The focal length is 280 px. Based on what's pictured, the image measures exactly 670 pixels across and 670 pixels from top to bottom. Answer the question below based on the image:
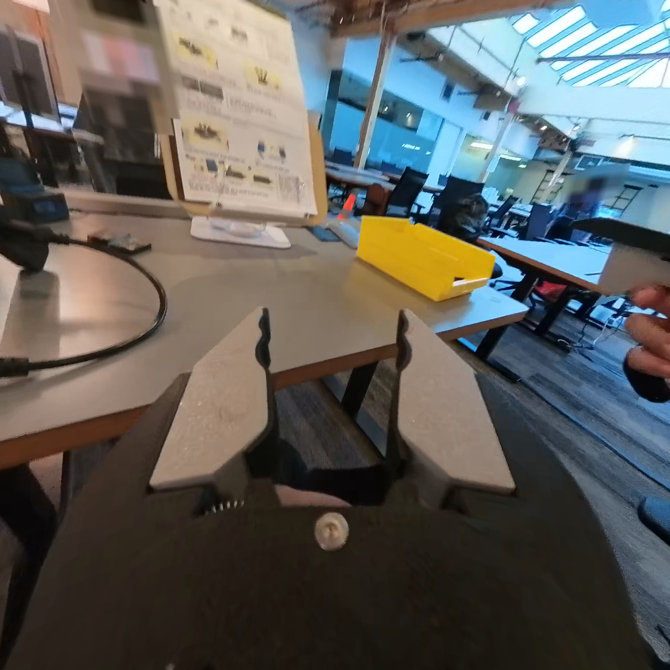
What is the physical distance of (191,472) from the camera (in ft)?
0.206

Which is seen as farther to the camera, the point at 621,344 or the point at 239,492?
the point at 621,344

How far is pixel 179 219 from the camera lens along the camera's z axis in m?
0.693

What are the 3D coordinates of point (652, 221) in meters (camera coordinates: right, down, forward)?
(5.350, -1.923, 4.744)

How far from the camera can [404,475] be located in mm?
73

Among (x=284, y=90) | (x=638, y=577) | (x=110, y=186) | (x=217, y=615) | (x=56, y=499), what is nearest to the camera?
(x=217, y=615)

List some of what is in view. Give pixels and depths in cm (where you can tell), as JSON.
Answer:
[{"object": "black power cord", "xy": [163, 304]}, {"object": "yellow bin", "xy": [424, 266], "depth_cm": 61.7}]

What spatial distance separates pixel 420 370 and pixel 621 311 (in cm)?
431.8

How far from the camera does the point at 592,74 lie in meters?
4.872

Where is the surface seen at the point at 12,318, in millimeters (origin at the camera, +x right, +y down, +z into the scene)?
(-348, -18, 303)

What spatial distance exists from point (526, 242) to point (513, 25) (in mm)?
5402

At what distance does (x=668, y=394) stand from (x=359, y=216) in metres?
3.305

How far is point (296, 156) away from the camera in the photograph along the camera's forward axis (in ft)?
2.074

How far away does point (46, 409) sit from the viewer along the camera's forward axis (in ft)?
0.754

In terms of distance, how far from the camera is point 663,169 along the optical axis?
4656 millimetres

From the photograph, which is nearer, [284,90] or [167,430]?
[167,430]

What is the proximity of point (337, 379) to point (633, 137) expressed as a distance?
7.072 meters

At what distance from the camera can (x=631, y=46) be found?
13.859ft
